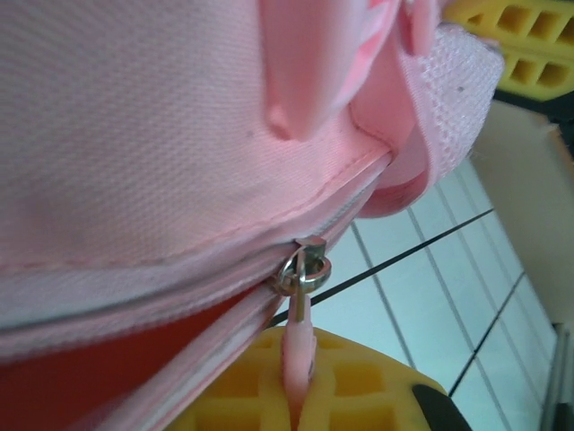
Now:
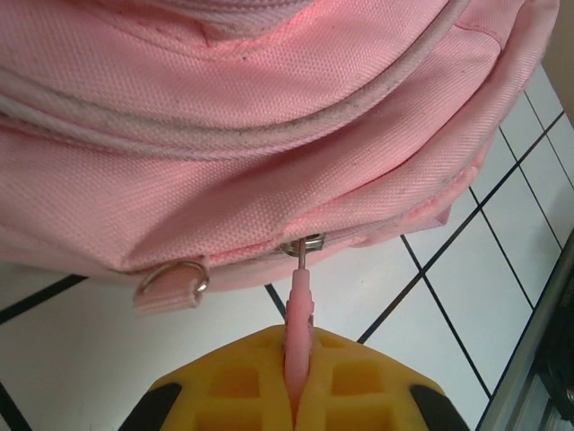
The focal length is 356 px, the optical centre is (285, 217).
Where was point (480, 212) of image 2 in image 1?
[475, 359]
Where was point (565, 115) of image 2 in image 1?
[525, 276]
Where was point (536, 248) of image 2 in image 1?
[522, 403]
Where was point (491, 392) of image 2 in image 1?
out of view
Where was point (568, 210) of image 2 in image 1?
[540, 367]
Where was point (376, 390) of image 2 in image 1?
on the gripper
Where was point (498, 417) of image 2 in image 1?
out of view
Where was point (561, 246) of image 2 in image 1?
[541, 404]
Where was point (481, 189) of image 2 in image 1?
[474, 336]
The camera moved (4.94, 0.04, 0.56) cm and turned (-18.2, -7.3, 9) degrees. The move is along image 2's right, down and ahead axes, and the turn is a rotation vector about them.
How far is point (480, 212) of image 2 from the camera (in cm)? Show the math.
Match in image 1: (475, 359)
Lens distortion: small
With the camera's turn undone = (475, 359) rotated by (18.2, 7.3, -9) degrees = (536, 211)
Disparity in x = 536 - 480 = 56 px
Pixels from centre = 536 - 285 = 251 px
Depth = (focal length * move right - pixels from centre * move ahead) / disparity = (356 * 4.94 - 251 * 0.56) / 56 = (1758.64 - 140.56) / 56 = 1618.08 / 56 = 28.9 cm
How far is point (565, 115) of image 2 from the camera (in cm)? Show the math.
Match in image 1: (525, 276)
Lens distortion: small
With the camera's turn undone = (525, 276) rotated by (18.2, 7.3, -9) degrees = (600, 115)
Disparity in x = 600 - 565 = 35 px
Pixels from centre = 600 - 285 = 315 px
Depth = (focal length * move right - pixels from centre * move ahead) / disparity = (356 * 4.94 - 315 * 0.56) / 35 = (1758.64 - 176.4) / 35 = 1582.24 / 35 = 45.2 cm
